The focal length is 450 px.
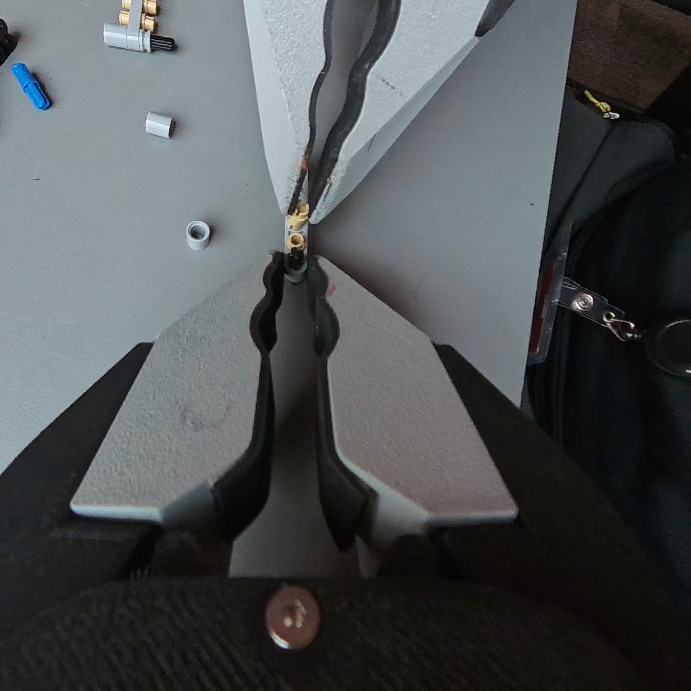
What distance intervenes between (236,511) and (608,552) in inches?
2.06

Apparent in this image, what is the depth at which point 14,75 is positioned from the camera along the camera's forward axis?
13.5cm

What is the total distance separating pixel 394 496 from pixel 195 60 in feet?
0.557

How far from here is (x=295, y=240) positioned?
0.144m

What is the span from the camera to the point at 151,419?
0.251 ft

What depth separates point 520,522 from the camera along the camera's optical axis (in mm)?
69

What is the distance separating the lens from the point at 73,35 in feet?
0.471

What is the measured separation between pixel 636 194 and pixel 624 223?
0.103ft

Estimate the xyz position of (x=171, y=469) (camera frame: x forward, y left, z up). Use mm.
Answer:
(69, 27, -19)

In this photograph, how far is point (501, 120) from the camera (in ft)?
0.645

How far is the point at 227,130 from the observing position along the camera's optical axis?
0.157 m

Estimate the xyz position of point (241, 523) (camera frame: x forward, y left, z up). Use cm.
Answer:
(7.8, 1.8, -2.9)

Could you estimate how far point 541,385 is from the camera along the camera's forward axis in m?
0.303

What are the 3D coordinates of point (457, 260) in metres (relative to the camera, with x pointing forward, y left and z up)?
(0.177, -0.042, 0.034)

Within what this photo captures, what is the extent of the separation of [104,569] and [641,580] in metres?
0.068

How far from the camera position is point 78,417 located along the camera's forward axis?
76 millimetres
